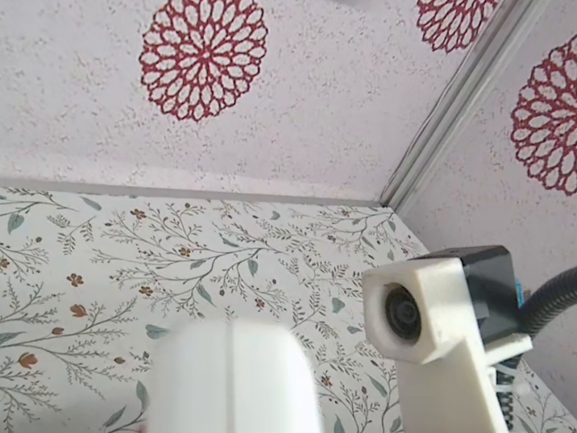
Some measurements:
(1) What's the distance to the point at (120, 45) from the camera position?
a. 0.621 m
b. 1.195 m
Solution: a
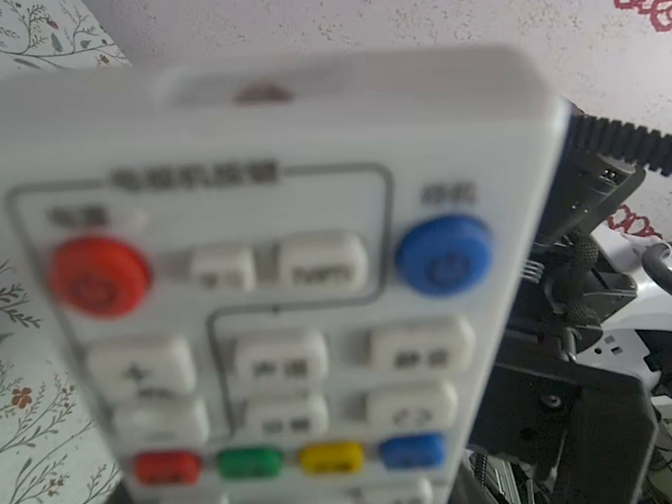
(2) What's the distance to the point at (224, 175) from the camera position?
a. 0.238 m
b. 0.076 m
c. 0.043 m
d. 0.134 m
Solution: c
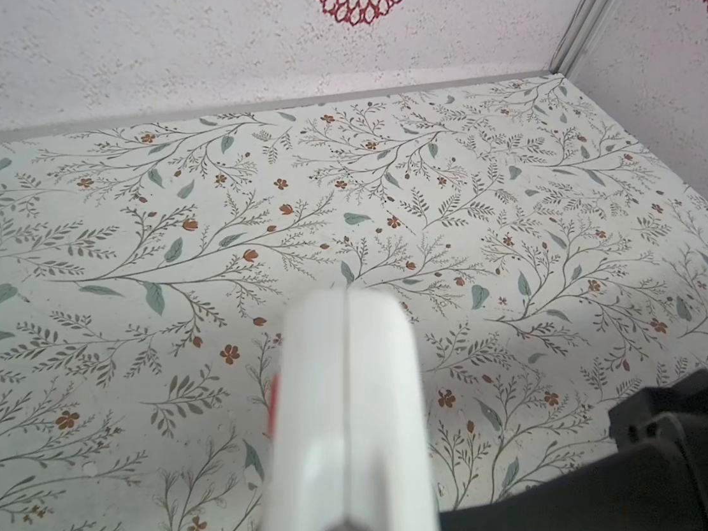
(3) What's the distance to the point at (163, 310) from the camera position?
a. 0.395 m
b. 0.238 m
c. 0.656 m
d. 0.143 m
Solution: a
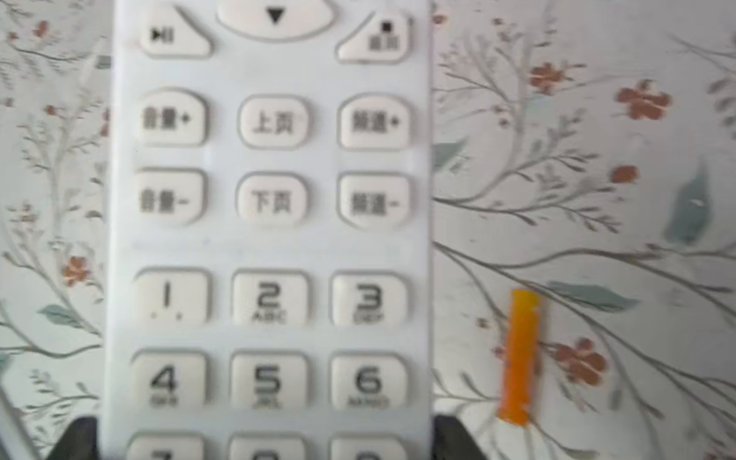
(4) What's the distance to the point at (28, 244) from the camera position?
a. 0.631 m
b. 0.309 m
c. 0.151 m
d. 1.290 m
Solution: b
